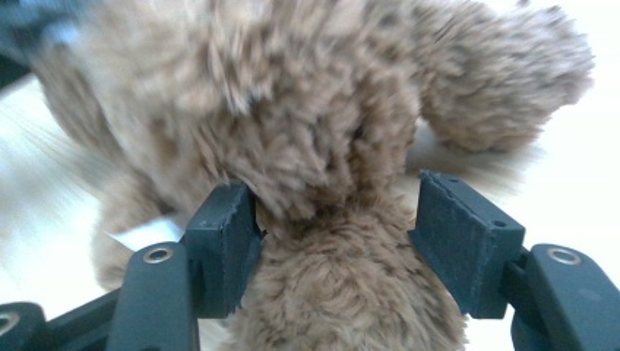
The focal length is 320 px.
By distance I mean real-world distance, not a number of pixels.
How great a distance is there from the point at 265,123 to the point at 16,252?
22.3 centimetres

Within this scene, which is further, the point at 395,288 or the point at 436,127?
the point at 436,127

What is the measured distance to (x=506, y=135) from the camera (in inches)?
6.10

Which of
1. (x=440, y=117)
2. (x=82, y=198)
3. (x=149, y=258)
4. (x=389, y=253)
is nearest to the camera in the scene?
(x=149, y=258)

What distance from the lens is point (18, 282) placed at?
187mm

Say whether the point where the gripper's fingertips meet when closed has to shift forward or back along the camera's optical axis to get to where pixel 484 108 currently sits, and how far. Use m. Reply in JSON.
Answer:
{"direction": "forward", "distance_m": 0.029}

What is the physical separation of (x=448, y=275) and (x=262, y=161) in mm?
57

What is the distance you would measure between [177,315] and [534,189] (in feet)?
0.54

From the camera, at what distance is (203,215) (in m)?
0.08

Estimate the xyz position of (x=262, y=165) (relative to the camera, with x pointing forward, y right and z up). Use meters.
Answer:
(0.088, -0.013, 0.003)

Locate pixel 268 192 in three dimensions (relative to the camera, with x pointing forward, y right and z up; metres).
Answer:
(0.089, -0.011, -0.005)

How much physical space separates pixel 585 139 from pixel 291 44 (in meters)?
0.17

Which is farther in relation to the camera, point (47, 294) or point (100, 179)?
point (100, 179)

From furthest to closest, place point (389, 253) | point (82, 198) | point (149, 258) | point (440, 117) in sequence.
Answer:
point (82, 198) > point (440, 117) > point (389, 253) > point (149, 258)

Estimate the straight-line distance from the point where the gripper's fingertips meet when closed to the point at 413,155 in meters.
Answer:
0.09

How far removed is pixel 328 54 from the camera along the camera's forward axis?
0.276 ft

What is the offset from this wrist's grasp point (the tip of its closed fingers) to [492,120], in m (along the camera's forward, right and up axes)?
(0.034, 0.076, 0.032)

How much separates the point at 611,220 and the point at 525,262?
0.10 metres

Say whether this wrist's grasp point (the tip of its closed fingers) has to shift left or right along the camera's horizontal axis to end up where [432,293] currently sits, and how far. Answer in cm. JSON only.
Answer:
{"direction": "right", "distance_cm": 2.4}

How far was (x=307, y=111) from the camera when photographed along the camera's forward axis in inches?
3.28

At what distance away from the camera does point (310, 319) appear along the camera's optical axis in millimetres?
78

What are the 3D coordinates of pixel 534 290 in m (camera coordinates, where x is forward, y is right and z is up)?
(0.060, 0.043, -0.022)

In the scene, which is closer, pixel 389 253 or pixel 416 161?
pixel 389 253

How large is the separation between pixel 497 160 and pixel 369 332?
0.14 m

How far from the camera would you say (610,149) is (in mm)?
156

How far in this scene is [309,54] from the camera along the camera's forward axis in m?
0.08

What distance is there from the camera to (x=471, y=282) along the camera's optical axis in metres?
0.07
